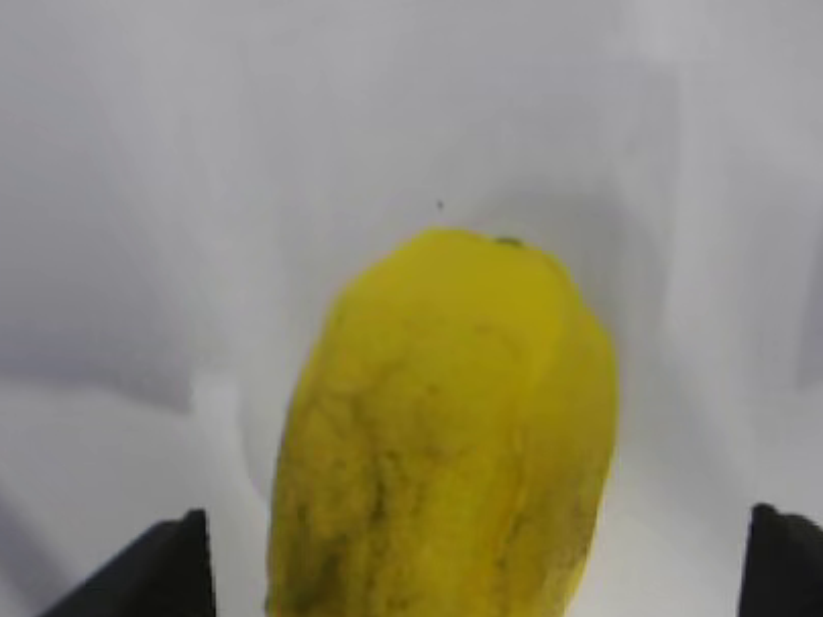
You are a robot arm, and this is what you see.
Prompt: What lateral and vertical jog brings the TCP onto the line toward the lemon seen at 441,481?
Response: 0.3 centimeters to the left, 1.5 centimeters up

